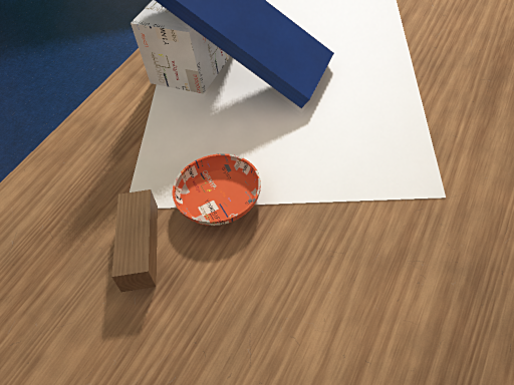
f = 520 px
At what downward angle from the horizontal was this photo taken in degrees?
~50 deg
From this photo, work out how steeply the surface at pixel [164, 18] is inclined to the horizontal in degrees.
~0 deg
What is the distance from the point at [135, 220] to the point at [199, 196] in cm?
~6.7 cm
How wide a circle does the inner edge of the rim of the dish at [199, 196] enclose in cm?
~7.8 cm
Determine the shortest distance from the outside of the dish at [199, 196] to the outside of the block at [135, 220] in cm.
~1.8 cm
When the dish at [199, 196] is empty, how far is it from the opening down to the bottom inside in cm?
~1.3 cm
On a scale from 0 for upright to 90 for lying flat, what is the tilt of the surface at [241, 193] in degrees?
~90 deg
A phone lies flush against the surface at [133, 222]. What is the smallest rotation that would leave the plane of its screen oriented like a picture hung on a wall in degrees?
~90 deg
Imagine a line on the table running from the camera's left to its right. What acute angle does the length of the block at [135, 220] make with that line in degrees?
~84 deg
